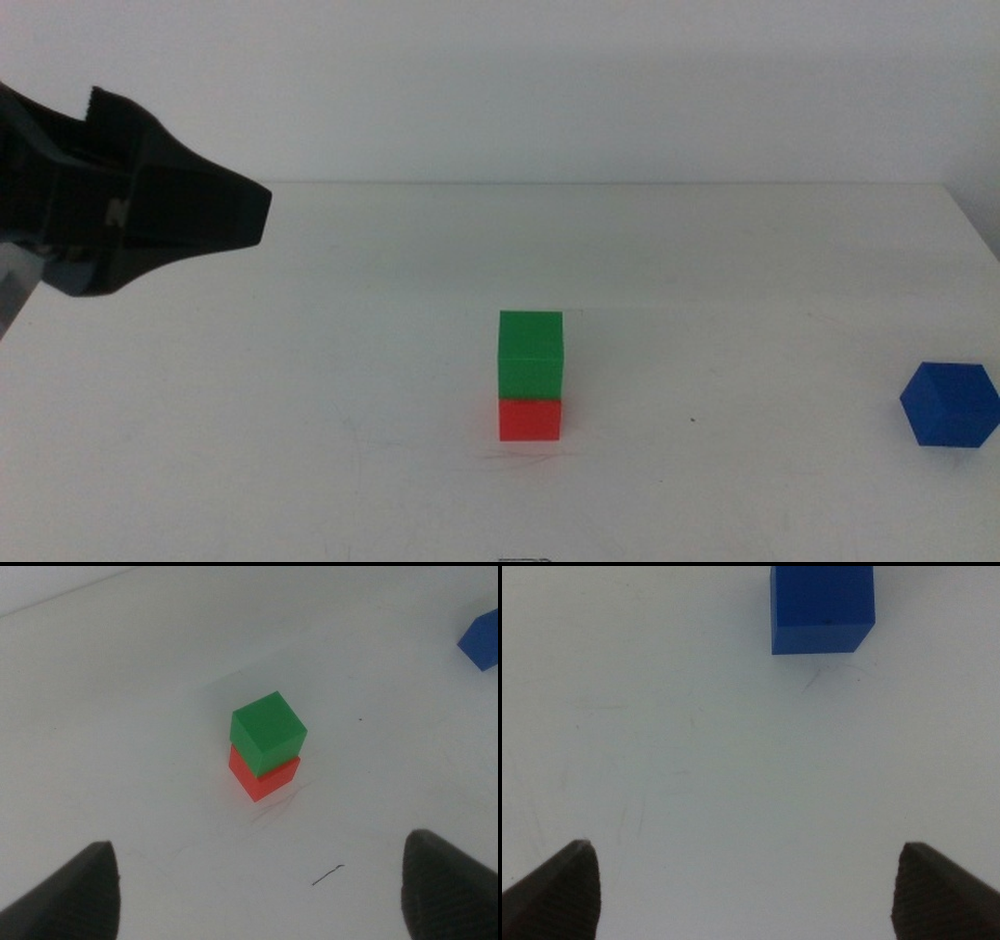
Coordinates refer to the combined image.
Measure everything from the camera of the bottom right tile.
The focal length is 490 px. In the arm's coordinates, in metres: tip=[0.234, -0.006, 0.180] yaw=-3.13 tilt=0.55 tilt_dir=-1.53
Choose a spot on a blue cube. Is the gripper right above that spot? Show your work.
Blue cube: pixel (824, 599)
Spot straight below the gripper: (738, 859)
Offset right in the picture: about 0.045 m
Offset up in the picture: about 0.130 m
Picture right, in the arm's axes = (cos(yaw), sin(yaw)) = (cos(-3.13), sin(-3.13)) = (-1.000, -0.012)
Picture up, in the arm's axes = (-sin(yaw), cos(yaw)) = (0.012, -1.000)
Move = offset right * picture right + offset up * picture up = 0.045 * (-1.000, -0.012) + 0.130 * (0.012, -1.000) = (-0.043, -0.131) m
Target = tip + move = (0.234, -0.006) + (-0.043, -0.131) = (0.191, -0.137) m
Length of the move = sqrt((-0.043)^2 + (-0.131)^2) = 0.138 m
Lined up (within 0.02 m)? 0.138 >= 0.02, so no
